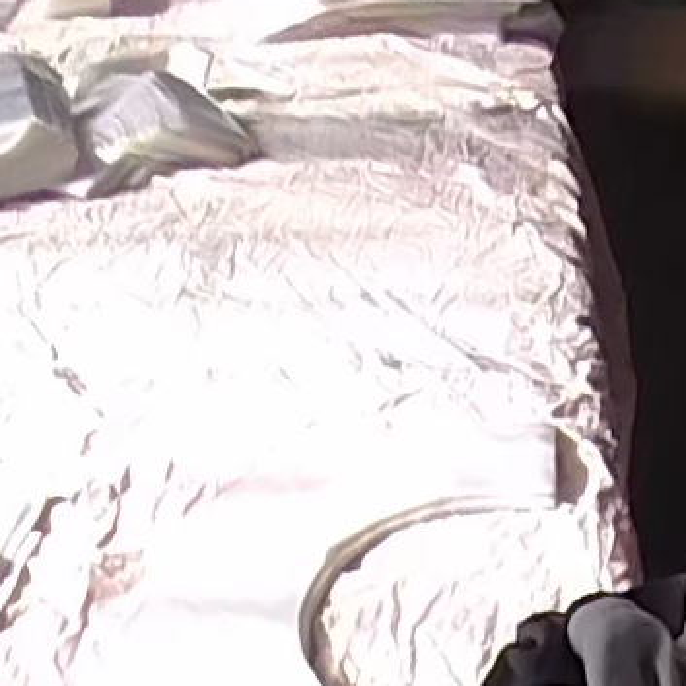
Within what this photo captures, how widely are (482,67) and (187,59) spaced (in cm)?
27.2

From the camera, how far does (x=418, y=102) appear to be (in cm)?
105.1

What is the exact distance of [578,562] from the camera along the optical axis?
1.736 feet

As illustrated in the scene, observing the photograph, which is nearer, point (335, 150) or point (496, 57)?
point (335, 150)

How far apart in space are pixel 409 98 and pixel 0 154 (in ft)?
1.20

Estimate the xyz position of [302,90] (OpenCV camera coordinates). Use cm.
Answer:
(-4.0, -23.3, 111.5)

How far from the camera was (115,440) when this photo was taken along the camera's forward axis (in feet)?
2.02

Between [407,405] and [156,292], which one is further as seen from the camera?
[156,292]

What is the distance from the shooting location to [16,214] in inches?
34.70

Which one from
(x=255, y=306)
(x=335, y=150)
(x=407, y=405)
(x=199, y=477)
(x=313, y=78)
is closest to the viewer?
(x=199, y=477)

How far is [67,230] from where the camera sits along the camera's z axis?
2.818 feet

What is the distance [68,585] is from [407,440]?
19.5 cm

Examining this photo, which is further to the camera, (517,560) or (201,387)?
(201,387)

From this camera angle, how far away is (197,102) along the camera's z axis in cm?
97.5

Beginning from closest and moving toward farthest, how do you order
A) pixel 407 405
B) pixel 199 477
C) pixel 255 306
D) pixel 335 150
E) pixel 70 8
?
pixel 199 477 < pixel 407 405 < pixel 255 306 < pixel 335 150 < pixel 70 8

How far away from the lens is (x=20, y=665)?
0.48 metres

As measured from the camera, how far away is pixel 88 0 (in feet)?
4.53

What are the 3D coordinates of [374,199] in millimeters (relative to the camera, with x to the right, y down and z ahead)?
(22, -103, 868)

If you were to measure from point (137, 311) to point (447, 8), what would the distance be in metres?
0.63

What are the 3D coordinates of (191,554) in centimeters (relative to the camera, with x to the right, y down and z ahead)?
(-7.2, 10.0, 53.9)

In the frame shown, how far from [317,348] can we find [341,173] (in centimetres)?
26.7

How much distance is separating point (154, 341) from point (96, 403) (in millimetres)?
67

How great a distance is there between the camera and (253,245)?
814mm
